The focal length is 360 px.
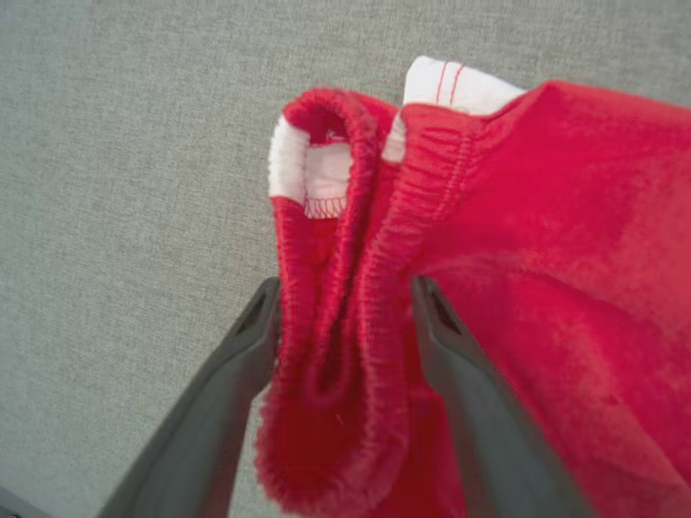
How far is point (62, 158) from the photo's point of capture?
0.175 meters

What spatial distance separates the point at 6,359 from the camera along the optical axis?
196 millimetres

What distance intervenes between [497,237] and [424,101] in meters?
0.055

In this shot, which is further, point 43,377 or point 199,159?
point 43,377

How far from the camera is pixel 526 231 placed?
0.129m

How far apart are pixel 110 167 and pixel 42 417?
156mm

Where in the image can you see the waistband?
(371,237)

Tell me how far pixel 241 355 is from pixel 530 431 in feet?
0.194

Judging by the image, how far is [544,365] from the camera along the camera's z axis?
12.3 cm

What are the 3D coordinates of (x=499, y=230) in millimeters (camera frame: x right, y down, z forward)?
(56, -10, 130)

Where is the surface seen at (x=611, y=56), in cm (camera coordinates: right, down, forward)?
(9.7, -7.4, 12.7)

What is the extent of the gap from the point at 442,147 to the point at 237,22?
113 mm

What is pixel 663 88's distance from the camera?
0.408ft

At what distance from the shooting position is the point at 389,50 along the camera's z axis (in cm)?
14.1

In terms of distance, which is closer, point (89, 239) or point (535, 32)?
point (535, 32)

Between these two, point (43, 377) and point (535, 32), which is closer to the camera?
point (535, 32)

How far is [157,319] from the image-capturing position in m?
0.168

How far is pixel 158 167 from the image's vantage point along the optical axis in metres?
0.163
